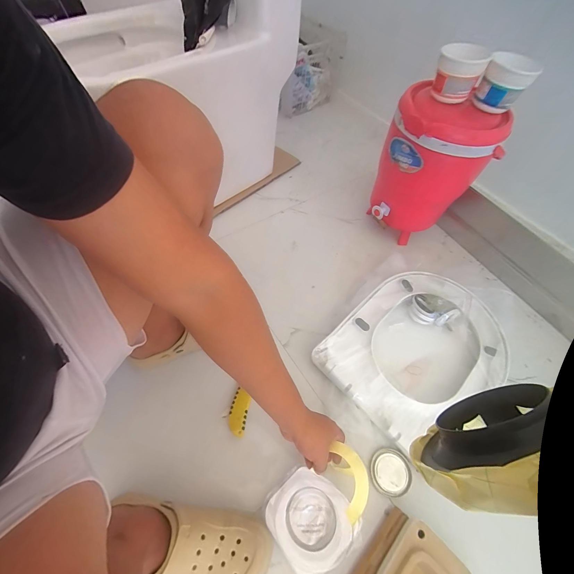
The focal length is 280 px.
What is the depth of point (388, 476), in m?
0.528
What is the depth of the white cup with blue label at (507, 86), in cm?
51.6
